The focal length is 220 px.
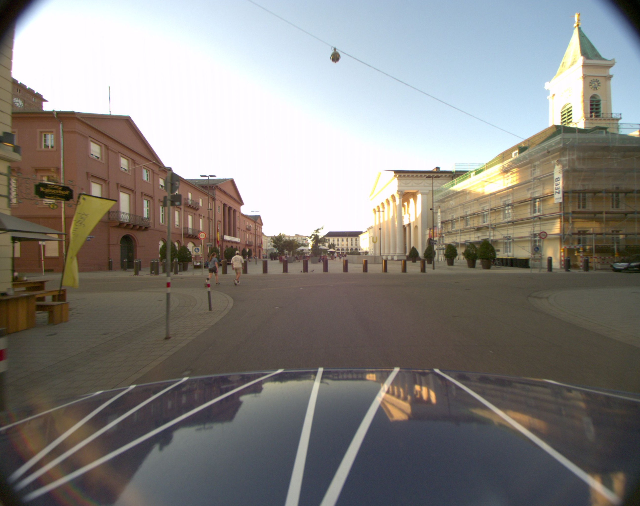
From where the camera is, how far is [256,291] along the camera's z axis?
10.3 metres

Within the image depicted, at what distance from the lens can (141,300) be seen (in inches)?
337

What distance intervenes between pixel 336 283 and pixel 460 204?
32407 mm

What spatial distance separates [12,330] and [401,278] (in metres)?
15.3

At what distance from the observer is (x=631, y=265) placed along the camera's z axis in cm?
1726

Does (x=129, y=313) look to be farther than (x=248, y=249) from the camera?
No

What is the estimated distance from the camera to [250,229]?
249 feet

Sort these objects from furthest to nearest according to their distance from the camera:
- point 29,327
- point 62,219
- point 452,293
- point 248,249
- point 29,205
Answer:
1. point 248,249
2. point 62,219
3. point 452,293
4. point 29,205
5. point 29,327

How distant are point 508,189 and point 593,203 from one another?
22.8 feet

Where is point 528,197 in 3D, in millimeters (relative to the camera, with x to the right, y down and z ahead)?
(23078, -6477, 25047)

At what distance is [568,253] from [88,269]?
46.0m

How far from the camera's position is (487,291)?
33.3 ft

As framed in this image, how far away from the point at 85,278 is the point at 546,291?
2823 cm

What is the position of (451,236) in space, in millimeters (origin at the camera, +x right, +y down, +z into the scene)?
(22617, -3305, 39042)

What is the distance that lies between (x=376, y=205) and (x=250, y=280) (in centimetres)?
5761

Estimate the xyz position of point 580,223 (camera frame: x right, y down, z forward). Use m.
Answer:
(25.29, -3.09, 21.92)

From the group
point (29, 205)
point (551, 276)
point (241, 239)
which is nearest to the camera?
point (29, 205)

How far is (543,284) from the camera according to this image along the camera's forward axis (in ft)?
38.7

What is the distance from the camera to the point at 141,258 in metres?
27.5

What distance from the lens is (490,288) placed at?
10.9 m

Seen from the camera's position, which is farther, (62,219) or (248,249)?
(248,249)

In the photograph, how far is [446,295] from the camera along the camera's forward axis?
927cm
